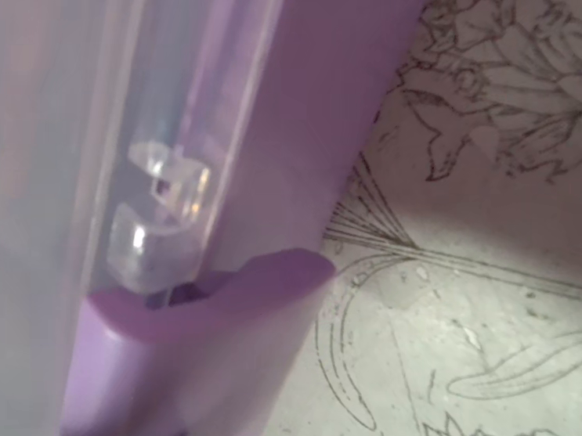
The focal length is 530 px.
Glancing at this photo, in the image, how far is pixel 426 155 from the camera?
0.137 metres

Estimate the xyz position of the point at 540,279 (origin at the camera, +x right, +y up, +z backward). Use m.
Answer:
(0.048, -0.011, -0.132)

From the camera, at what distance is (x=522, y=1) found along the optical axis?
12.0 centimetres

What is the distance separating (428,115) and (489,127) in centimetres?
1.2

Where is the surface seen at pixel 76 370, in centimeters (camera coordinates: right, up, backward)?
(-3.2, -2.2, -7.5)

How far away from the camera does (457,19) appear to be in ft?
0.414

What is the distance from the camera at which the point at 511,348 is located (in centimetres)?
13.9

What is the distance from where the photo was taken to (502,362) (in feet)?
0.461

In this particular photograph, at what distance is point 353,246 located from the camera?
0.151m

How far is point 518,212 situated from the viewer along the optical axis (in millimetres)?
130

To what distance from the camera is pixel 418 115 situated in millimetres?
135

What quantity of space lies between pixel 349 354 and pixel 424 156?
0.183 ft

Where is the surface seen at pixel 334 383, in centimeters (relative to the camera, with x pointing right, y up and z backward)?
(1.0, -4.3, -16.5)

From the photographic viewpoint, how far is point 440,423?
0.152m

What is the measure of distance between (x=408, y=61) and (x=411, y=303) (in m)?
0.055

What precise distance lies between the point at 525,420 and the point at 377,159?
0.202 ft

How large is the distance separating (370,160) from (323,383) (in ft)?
0.209

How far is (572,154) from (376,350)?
6.3 cm
